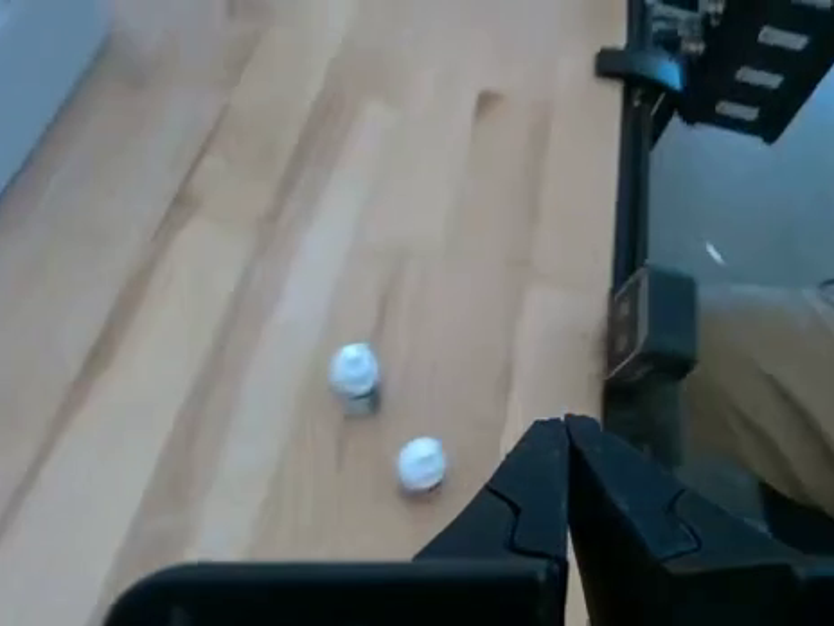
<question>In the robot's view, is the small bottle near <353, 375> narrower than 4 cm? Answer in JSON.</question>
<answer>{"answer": true}</answer>
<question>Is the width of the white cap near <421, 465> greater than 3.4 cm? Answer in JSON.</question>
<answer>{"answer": false}</answer>
